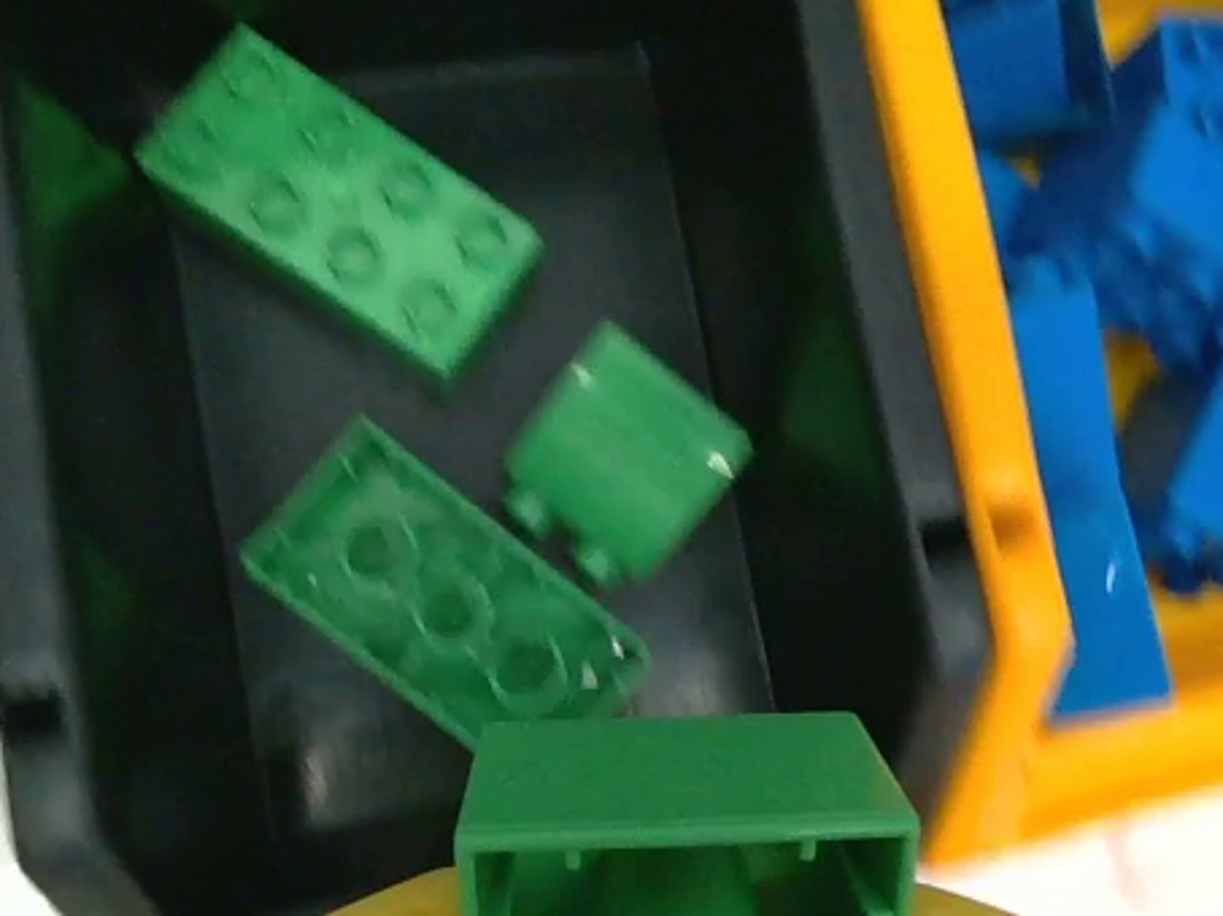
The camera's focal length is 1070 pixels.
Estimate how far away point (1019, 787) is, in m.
0.17
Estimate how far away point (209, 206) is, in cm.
18.2
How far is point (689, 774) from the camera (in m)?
0.08
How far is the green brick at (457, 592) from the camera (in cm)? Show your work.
Real size ≈ 3.2 cm
Opposite edges: (386, 683), (507, 531)
Size in the image = √((507 - 386)² + (683 - 531)²) = 194 px
Depth = focal length · real size / size in the image = 1070 · 3.2 / 194 = 17.6 cm
